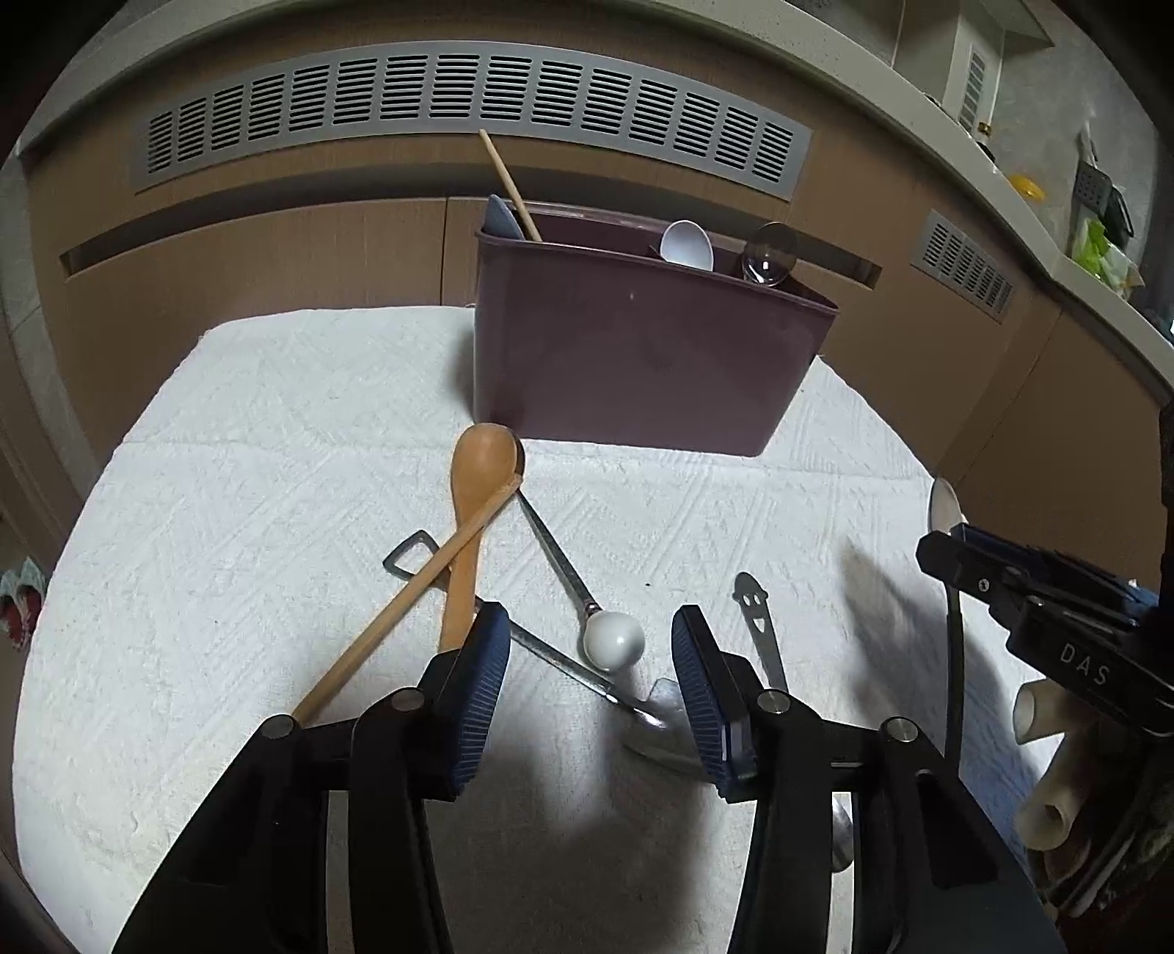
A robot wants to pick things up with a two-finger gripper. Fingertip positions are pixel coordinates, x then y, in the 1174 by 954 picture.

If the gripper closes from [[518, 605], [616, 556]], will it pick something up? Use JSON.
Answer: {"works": true}

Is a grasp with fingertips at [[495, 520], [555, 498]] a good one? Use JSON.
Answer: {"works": false, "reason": "slips"}

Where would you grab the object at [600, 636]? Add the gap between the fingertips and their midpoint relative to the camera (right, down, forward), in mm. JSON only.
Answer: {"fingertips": [[541, 591], [597, 567]], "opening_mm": 27, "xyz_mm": [-7, 33, 177]}

